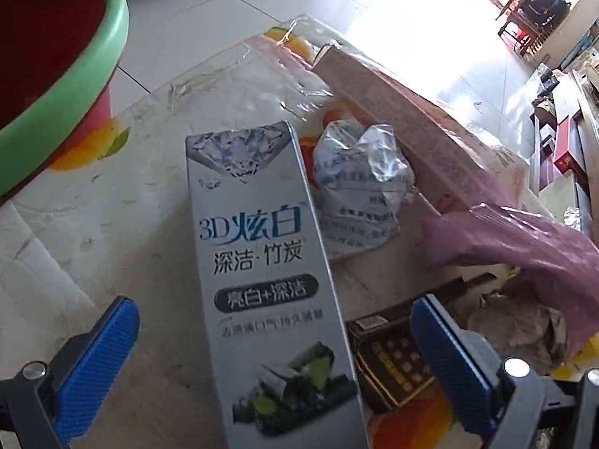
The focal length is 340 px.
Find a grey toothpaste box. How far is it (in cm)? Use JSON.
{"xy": [282, 364], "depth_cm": 9.9}
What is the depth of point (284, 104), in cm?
21.9
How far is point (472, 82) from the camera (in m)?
1.35
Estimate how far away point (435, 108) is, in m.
0.19
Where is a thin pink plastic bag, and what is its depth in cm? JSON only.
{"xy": [561, 266], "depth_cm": 11.7}
